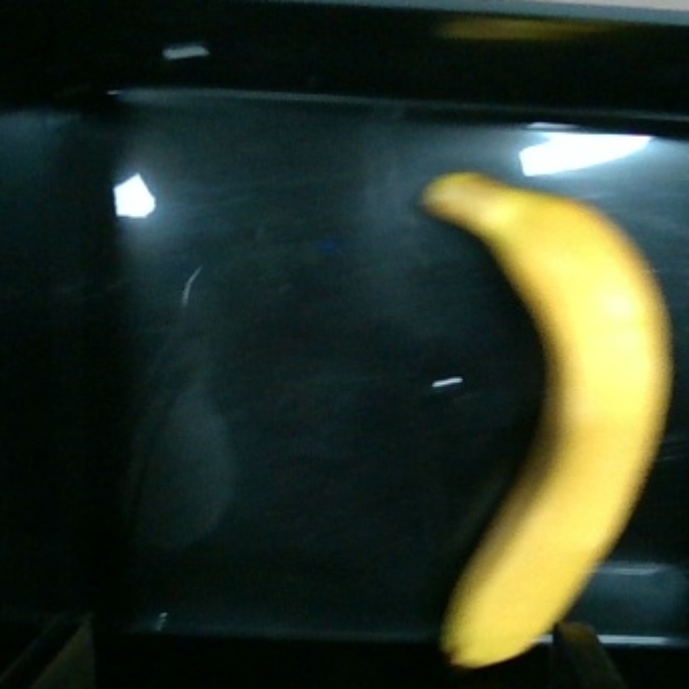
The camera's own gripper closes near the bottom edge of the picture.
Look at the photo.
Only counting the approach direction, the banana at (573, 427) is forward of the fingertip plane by 0.111 m.
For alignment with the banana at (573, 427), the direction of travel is right.
